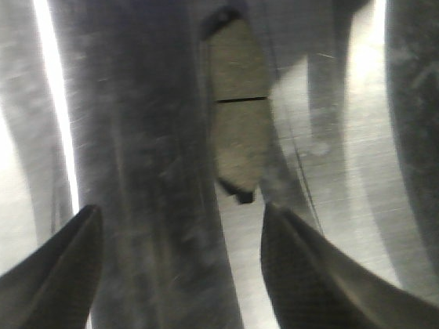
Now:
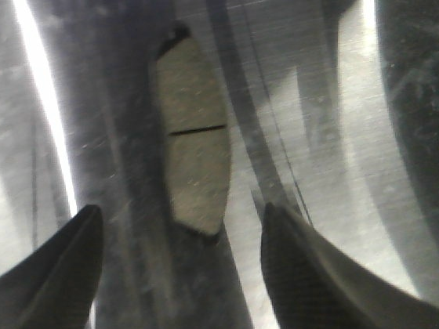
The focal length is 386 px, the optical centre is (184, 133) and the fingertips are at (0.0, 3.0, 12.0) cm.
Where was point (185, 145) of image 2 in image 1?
[231, 112]
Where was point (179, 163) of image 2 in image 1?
[224, 127]
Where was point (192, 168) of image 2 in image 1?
[236, 132]
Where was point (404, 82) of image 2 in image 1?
[426, 72]
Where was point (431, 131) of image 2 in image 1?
out of view
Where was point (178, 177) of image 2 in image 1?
[222, 139]
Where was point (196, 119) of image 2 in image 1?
[242, 89]
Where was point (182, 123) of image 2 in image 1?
[230, 92]
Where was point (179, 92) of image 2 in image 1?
[228, 65]
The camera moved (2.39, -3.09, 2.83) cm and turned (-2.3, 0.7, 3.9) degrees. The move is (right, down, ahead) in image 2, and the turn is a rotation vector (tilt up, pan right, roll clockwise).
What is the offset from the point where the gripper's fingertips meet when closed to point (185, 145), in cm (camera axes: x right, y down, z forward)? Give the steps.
Same point in image 1: (231, 112)
Lens distortion: small
Corrected for the turn = (231, 112) rotated by (2.3, -0.7, -3.9) degrees = (224, 93)
Parallax in y = 93 - 145 = -52 px
Pixels from centre = 93 - 133 = -40 px
Depth = (focal length * move down - pixels from centre * move ahead) / parallax = (386 * (-3.09) - (-40) * 2.83) / (-52) = (-1192.74 - (-113.2)) / (-52) = -1079.54 / (-52) = 20.8 cm
Right of the camera = (x - centre x) * depth / focal length = (185 - 184) * 20.8 / 386 = 0.1 cm
Down from the camera = (y - centre y) * depth / focal length = (145 - 133) * 20.8 / 386 = 0.6 cm
From the fingertips = (right, down, depth) - fingertips = (0.1, 0.6, 20.8) - (0.0, 3.0, 12.0) = (0.1, -2.4, 8.8) cm
Between the fingers? no
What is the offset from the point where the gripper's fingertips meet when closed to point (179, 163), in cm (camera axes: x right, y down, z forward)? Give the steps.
Same point in image 1: (224, 127)
Lens distortion: small
Corrected for the turn = (224, 127) rotated by (2.3, -0.7, -3.9) degrees = (218, 109)
Parallax in y = 109 - 163 = -54 px
Pixels from centre = 109 - 133 = -24 px
Depth = (focal length * move down - pixels from centre * move ahead) / parallax = (386 * (-3.09) - (-24) * 2.83) / (-54) = (-1192.74 - (-67.92)) / (-54) = -1124.82 / (-54) = 20.8 cm
Right of the camera = (x - centre x) * depth / focal length = (179 - 184) * 20.8 / 386 = -0.3 cm
Down from the camera = (y - centre y) * depth / focal length = (163 - 133) * 20.8 / 386 = 1.6 cm
From the fingertips = (right, down, depth) - fingertips = (-0.3, 1.6, 20.8) - (0.0, 3.0, 12.0) = (-0.3, -1.4, 8.8) cm
Between the fingers? no
